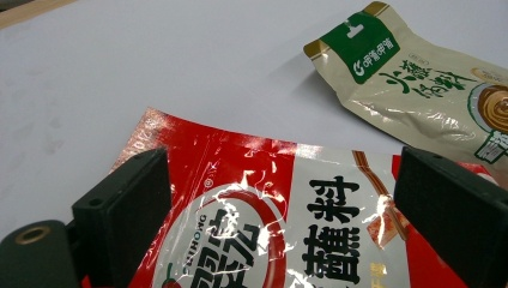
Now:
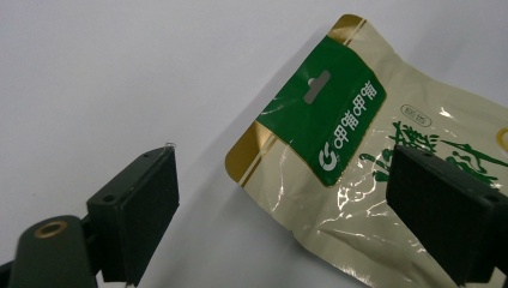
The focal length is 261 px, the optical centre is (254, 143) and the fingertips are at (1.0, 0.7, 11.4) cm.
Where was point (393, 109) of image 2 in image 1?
[404, 55]
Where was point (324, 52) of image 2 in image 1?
[360, 16]
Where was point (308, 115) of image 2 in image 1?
[349, 44]
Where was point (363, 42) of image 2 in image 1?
[387, 16]
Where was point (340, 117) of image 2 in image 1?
[368, 51]
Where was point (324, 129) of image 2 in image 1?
[357, 53]
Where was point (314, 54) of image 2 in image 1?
[355, 16]
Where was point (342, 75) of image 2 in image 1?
[371, 29]
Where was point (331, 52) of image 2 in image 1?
[365, 17]
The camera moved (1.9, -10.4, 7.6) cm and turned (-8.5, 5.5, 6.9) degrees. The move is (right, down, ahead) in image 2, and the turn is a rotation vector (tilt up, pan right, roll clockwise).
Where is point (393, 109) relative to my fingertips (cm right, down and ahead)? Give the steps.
Same point in image 1: (404, 55)
Lens distortion: small
Without the rotation = (404, 55) rotated by (8.5, -5.5, -6.9) degrees = (367, -2)
Disparity in y = -2 − 109 = -111 px
Pixels from centre = -2 − 143 = -145 px
Depth = (focal length × move down − pixels from centre × move ahead) / disparity = (261 × (-10.4) − (-145) × 7.6) / (-111) = (-2714.4 − (-1102)) / (-111) = -1612.4 / (-111) = 14.5 cm
Right of the camera = (x − centre x) × depth / focal length = (393 − 254) × 14.5 / 261 = 7.7 cm
Down from the camera = (y − centre y) × depth / focal length = (109 − 143) × 14.5 / 261 = -1.9 cm
From the fingertips = (right, down, depth) − fingertips = (7.7, -1.9, 14.5) − (1.0, 0.7, 11.4) = (6.7, -2.6, 3.1) cm
If I closed now, would that point be between the fingertips? no
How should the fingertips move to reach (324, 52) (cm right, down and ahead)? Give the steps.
Same point in image 1: (360, 16)
Lens distortion: small
Without the rotation = (360, 16) rotated by (8.5, -5.5, -6.9) degrees = (321, -42)
Disparity in y = -42 − 52 = -94 px
Pixels from centre = -42 − 143 = -185 px
Depth = (focal length × move down − pixels from centre × move ahead) / disparity = (261 × (-10.4) − (-185) × 7.6) / (-94) = (-2714.4 − (-1406)) / (-94) = -1308.4 / (-94) = 13.9 cm
Right of the camera = (x − centre x) × depth / focal length = (324 − 254) × 13.9 / 261 = 3.7 cm
Down from the camera = (y − centre y) × depth / focal length = (52 − 143) × 13.9 / 261 = -4.8 cm
From the fingertips = (right, down, depth) − fingertips = (3.7, -4.8, 13.9) − (1.0, 0.7, 11.4) = (2.7, -5.5, 2.5) cm
If I closed now, would that point be between the fingertips? no
